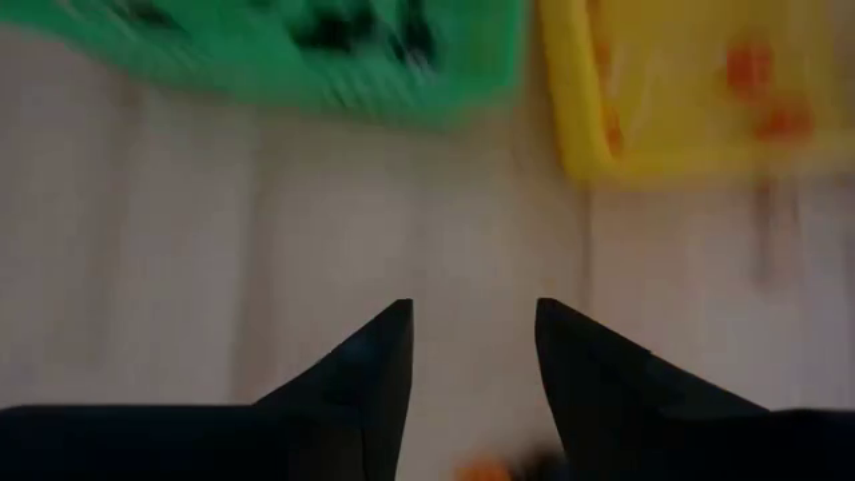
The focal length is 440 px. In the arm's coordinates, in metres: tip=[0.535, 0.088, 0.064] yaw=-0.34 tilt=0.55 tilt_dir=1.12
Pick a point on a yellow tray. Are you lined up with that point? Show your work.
Yellow tray: pixel (687, 124)
Going straight down, the gripper lands at: (446, 318)
Error right in the picture ~ 0.104 m
Error up in the picture ~ 0.084 m
Picture right, in the arm's axes = (cos(yaw), sin(yaw)) = (cos(-0.34), sin(-0.34)) = (0.943, -0.333)
Picture up, in the arm's axes = (-sin(yaw), cos(yaw)) = (0.333, 0.943)
Move = error right * picture right + error up * picture up = 0.104 * (0.943, -0.333) + 0.084 * (0.333, 0.943) = (0.126, 0.045) m
Goal = tip + move = (0.535, 0.088) + (0.126, 0.045) = (0.661, 0.133) m
Distance to move = sqrt(0.126**2 + 0.045**2) = 0.134 m
Lined up (within 0.02 m)? 0.134 >= 0.02, so no
